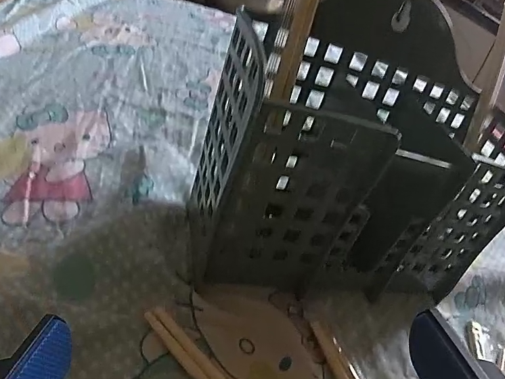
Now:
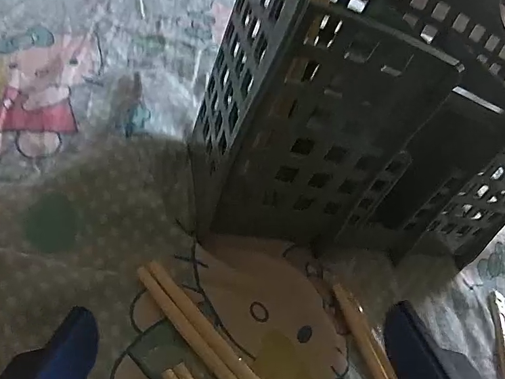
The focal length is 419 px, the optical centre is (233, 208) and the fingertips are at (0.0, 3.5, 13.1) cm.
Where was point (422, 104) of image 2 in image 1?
[371, 168]
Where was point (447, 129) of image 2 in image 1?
[400, 185]
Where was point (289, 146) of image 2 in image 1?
[263, 210]
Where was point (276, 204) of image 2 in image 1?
[258, 256]
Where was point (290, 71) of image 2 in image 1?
[256, 152]
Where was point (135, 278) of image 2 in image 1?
[143, 320]
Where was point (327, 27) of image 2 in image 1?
[280, 118]
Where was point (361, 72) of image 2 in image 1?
[314, 148]
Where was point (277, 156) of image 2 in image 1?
[254, 219]
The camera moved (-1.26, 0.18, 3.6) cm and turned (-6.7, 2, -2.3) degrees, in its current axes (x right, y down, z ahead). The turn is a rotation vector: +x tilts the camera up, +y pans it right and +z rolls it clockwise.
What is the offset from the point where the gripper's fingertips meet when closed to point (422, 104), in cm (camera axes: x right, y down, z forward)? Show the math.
Same point in image 1: (371, 168)
Lens distortion: too large to triangulate
Depth by eye ~ 13.2 cm
Right of the camera ~ 6.6 cm
Down from the camera ~ -3.6 cm
Offset = (right, down, depth) - fingertips = (6.6, -3.6, 13.2) - (0.0, 3.5, 13.1) = (6.6, -7.1, 0.1) cm
Between the fingers? no
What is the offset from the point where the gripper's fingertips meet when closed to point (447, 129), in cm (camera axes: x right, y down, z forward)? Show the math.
Same point in image 1: (400, 185)
Lens distortion: too large to triangulate
Depth by eye ~ 14.6 cm
Right of the camera ~ 8.4 cm
Down from the camera ~ -3.1 cm
Offset = (right, down, depth) - fingertips = (8.4, -3.1, 14.6) - (0.0, 3.5, 13.1) = (8.4, -6.6, 1.5) cm
Between the fingers? no
